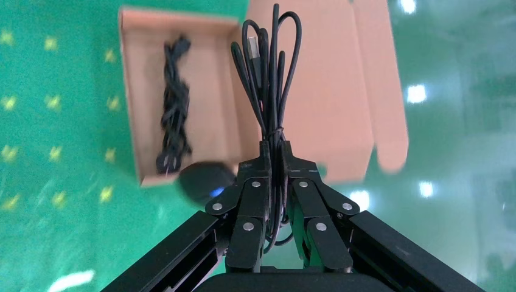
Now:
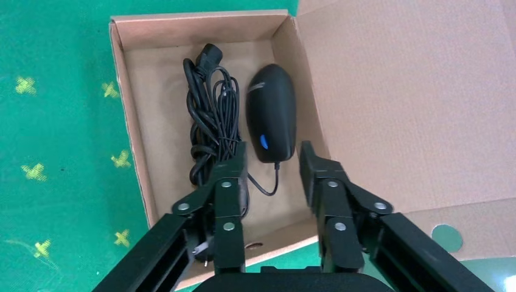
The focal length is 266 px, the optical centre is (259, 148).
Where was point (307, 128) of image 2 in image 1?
[244, 100]
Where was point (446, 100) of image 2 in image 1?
[325, 90]
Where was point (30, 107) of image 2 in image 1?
[54, 59]
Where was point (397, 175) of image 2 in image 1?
[294, 133]
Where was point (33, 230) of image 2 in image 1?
[49, 141]
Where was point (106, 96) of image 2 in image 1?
[106, 60]
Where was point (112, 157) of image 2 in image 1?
[107, 103]
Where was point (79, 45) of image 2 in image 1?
[91, 23]
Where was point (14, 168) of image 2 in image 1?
[40, 99]
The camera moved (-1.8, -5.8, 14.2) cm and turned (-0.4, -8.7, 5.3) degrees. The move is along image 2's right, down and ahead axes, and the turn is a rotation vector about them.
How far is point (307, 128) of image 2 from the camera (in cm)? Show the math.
In image 1: (244, 100)
Lens distortion: small
Without the rotation = (244, 100) rotated by (0.4, 8.7, -5.3) degrees = (280, 98)
Disparity in y = 98 - 128 = -30 px
Pixels from centre = 98 - 148 = -50 px
Depth = (focal length · move down - pixels from centre · move ahead) / disparity = (266 · (-5.8) - (-50) · 14.2) / (-30) = (-1542.8 - (-710)) / (-30) = -832.8 / (-30) = 27.8 cm
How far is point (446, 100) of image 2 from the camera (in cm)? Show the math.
In image 1: (325, 90)
Lens distortion: small
Without the rotation = (325, 90) rotated by (0.4, 8.7, -5.3) degrees = (364, 77)
Disparity in x = 364 - 446 = -82 px
Pixels from centre = 364 - 259 = 105 px
Depth = (focal length · move right - pixels from centre · move ahead) / disparity = (266 · (-1.8) - 105 · 14.2) / (-82) = (-478.8 - 1491) / (-82) = -1969.8 / (-82) = 24.0 cm
